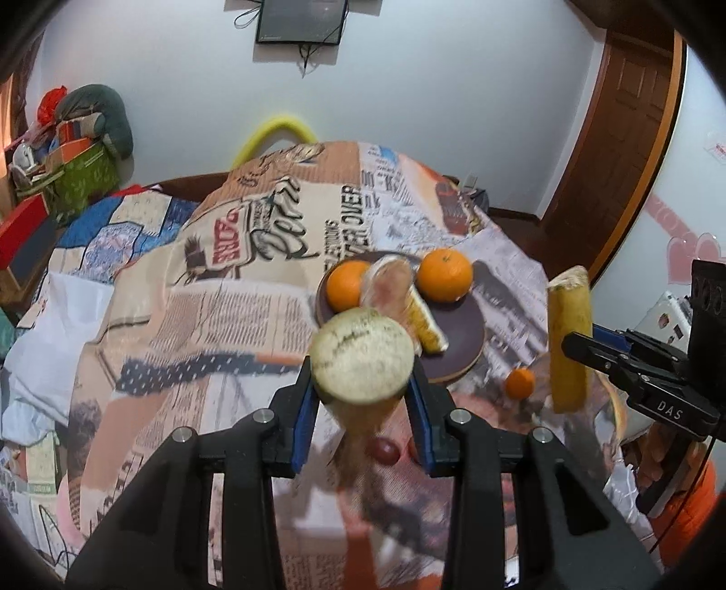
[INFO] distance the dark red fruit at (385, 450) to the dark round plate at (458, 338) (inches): 6
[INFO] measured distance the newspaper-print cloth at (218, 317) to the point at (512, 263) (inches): 18
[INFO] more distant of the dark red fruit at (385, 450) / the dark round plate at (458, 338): dark round plate
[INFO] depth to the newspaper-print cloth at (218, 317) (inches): 10
